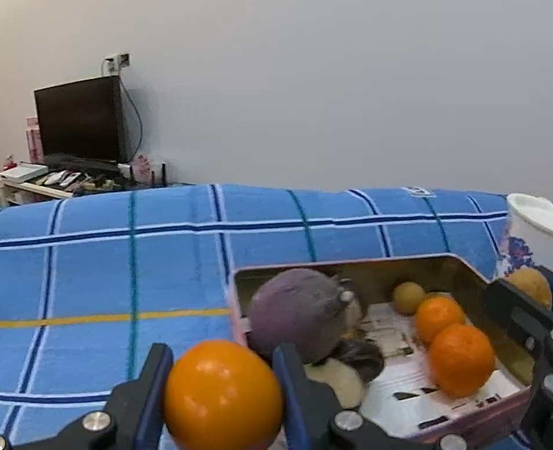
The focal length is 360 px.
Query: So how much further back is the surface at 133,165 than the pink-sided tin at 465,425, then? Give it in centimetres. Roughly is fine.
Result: 147
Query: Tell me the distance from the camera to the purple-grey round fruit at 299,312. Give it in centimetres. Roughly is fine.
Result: 17
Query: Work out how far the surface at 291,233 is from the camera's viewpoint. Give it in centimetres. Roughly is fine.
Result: 32
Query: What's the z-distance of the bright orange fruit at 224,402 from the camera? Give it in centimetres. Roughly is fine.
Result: 8
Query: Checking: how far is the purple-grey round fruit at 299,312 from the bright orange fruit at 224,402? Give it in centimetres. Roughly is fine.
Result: 9
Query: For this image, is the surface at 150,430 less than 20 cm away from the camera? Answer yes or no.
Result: yes
